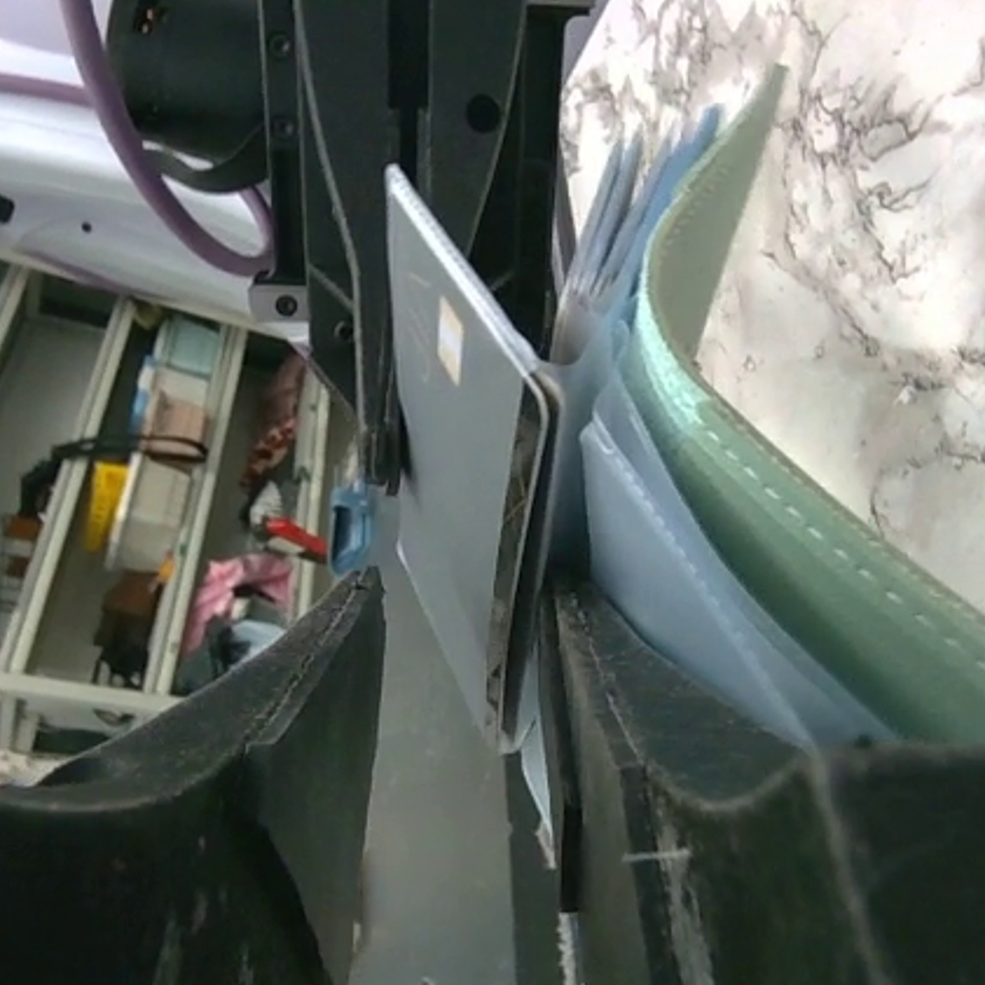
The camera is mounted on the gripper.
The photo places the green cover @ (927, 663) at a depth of 9.8 centimetres.
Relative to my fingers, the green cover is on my right.
